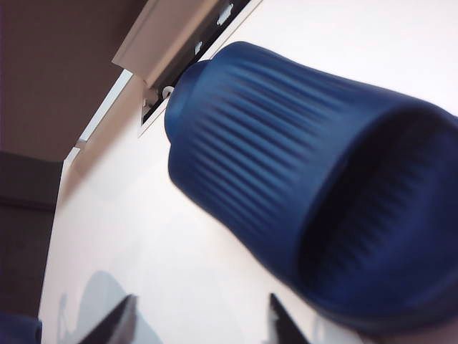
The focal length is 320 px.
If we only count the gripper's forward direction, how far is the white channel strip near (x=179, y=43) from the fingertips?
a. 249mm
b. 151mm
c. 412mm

c. 412mm

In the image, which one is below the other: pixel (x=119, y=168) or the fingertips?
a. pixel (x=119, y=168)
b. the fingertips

b. the fingertips

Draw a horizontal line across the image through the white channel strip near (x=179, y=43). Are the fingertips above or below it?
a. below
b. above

a. below

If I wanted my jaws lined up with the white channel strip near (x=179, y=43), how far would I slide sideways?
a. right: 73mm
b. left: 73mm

b. left: 73mm

